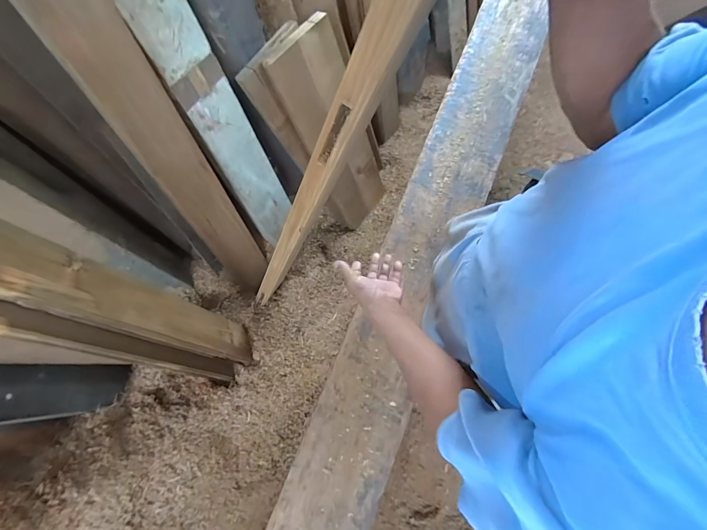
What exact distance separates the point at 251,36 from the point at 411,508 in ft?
4.922

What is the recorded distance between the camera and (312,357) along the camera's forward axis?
1059mm

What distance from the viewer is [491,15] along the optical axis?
936mm

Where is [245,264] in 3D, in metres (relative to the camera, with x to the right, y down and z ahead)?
(-0.325, -0.003, 1.050)

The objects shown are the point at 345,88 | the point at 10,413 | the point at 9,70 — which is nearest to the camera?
the point at 345,88

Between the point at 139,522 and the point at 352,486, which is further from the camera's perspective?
the point at 139,522

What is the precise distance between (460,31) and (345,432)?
1.458 m

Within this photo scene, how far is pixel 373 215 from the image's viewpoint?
1.299 m

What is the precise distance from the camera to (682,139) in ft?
0.789

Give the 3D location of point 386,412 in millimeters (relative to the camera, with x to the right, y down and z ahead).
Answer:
(61, 285, 715)

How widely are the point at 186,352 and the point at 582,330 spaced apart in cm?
82.5

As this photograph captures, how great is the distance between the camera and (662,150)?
9.93 inches

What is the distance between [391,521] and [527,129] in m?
1.598

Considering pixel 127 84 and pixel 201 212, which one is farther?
pixel 201 212

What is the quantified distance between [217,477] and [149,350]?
403mm

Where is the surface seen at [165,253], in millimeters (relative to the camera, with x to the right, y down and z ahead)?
(-566, -36, 1038)

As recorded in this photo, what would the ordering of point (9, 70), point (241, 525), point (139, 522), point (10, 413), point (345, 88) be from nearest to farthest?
point (345, 88)
point (9, 70)
point (10, 413)
point (139, 522)
point (241, 525)

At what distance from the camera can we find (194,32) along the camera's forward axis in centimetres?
63.4

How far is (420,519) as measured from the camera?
50.52 inches

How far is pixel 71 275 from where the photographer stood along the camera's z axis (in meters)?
0.585

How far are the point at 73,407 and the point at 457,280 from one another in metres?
0.914

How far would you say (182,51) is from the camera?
63.2cm

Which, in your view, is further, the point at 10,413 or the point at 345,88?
the point at 10,413
